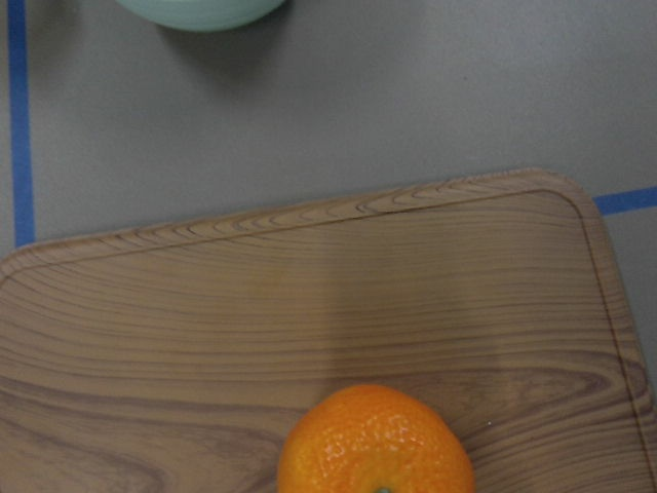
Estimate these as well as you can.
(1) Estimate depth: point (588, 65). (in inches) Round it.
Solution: I'd estimate 10 inches.
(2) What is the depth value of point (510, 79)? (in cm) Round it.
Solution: Close to 25 centimeters.
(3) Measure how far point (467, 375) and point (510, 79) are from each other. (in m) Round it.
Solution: Best guess: 0.16 meters.
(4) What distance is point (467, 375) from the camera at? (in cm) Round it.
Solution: Close to 21 centimeters.
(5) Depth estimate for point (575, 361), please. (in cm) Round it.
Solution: It's 22 centimeters away.
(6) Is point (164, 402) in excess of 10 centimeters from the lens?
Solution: yep
